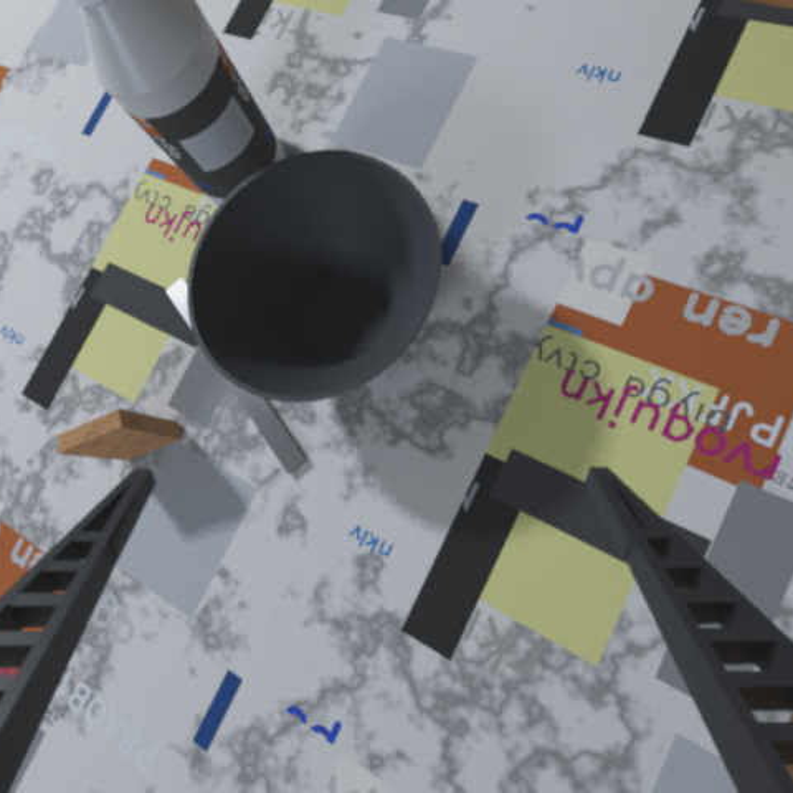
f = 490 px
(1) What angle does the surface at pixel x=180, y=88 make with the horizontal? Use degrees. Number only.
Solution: 90
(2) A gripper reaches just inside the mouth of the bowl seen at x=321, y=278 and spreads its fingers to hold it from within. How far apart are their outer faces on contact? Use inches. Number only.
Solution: 4.8
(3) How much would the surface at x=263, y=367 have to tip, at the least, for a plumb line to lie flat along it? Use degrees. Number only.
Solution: 28
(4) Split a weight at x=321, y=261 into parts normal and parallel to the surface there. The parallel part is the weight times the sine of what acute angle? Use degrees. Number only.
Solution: 58
